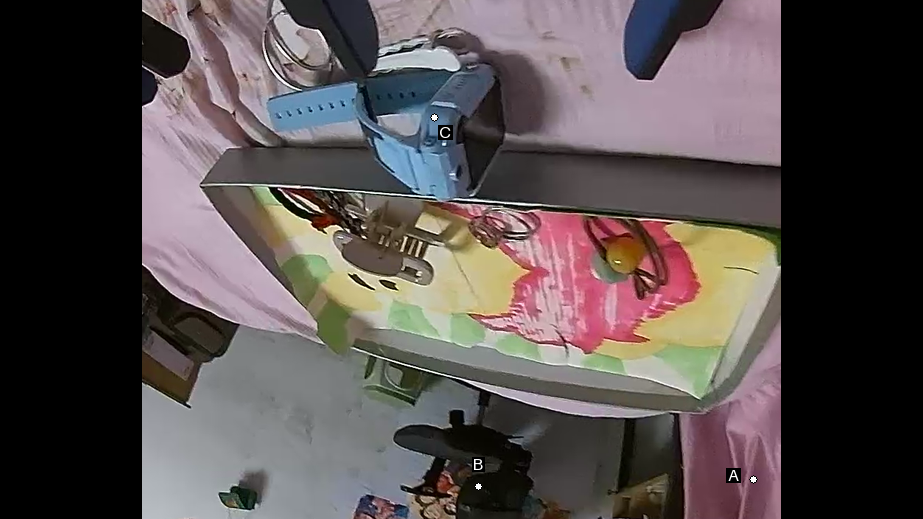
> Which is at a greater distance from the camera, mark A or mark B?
Mark B.
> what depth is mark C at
14.5 centimeters.
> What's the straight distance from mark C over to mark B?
180.7 centimeters.
